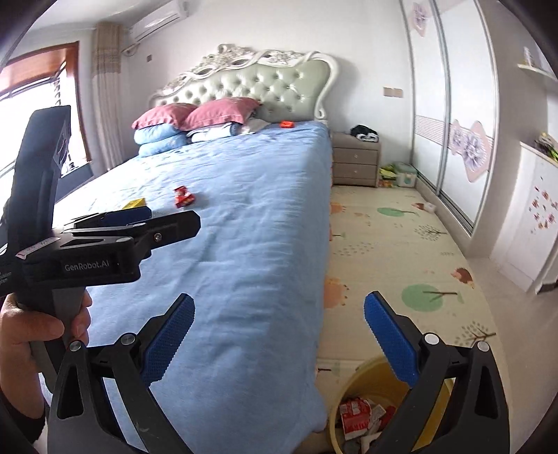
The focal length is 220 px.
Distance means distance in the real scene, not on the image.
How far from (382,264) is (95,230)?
106.3 cm

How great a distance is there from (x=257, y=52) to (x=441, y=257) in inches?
86.83

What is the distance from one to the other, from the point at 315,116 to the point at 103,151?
2.342 meters

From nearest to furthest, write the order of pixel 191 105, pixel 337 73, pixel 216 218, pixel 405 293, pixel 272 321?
1. pixel 272 321
2. pixel 216 218
3. pixel 405 293
4. pixel 337 73
5. pixel 191 105

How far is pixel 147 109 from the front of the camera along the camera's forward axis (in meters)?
1.945

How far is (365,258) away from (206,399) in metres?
0.998

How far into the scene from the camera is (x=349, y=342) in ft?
2.145

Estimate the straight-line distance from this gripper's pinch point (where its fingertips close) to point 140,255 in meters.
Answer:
0.083

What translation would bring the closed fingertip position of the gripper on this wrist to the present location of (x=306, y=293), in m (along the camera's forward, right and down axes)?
(0.153, 0.037, 0.043)

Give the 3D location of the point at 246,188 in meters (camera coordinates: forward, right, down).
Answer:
(0.516, -0.078, -0.115)

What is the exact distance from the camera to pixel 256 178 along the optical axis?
1.854ft

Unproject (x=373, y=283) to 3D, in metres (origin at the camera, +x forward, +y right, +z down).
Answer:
(0.863, 0.422, 0.211)

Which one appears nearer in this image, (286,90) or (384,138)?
(286,90)

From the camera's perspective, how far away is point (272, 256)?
293mm

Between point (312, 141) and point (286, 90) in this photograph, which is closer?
point (312, 141)

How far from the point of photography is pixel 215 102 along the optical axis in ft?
4.946

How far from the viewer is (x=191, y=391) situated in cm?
13.4

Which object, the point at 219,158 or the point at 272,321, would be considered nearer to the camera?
the point at 272,321

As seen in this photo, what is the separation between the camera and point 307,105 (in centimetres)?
165.2

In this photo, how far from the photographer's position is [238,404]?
0.131m

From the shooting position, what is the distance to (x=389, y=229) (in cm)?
118.0

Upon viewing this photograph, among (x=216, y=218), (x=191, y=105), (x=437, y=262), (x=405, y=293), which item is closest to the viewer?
(x=216, y=218)

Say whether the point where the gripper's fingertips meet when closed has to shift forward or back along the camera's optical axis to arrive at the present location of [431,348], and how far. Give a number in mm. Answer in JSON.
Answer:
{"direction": "back", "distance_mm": 73}

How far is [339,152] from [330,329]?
54.99 inches

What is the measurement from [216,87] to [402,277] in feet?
7.276

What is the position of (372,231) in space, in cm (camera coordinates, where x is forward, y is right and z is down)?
(118.3, 56.0, -2.4)

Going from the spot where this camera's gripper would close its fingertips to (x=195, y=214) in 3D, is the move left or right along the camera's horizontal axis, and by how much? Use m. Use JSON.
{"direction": "left", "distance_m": 0.058}
